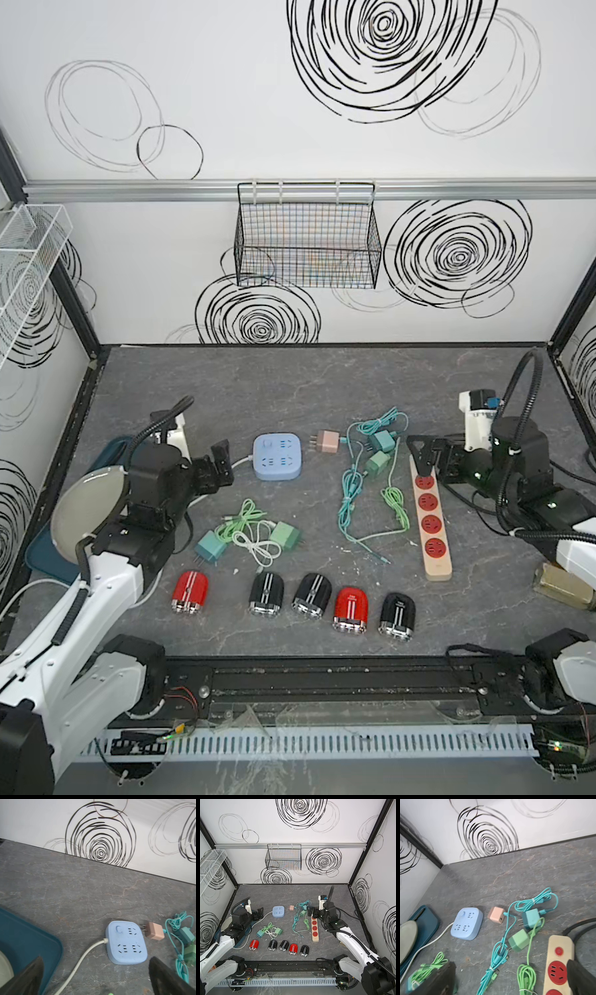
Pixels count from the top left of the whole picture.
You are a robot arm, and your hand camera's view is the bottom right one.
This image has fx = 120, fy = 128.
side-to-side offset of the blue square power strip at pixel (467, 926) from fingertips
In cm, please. left by 14.4 cm
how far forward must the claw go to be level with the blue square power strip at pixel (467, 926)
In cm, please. 23.1 cm
